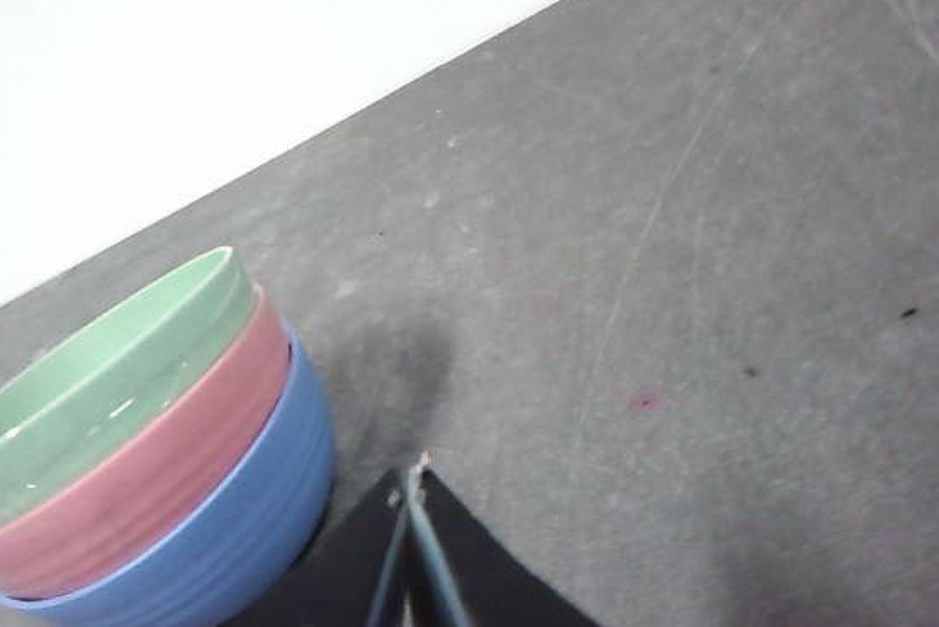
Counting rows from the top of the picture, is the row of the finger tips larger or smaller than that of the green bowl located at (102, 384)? larger
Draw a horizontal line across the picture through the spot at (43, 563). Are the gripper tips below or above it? above
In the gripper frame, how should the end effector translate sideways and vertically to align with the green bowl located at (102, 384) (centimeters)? left by 9.0 cm / down by 2.2 cm
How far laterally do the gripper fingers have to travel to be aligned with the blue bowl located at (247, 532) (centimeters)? left by 5.8 cm
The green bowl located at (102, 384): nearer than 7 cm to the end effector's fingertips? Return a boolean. false
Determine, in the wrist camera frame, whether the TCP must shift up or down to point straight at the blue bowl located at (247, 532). down
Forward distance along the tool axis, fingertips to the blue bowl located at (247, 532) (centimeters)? 11.7 cm
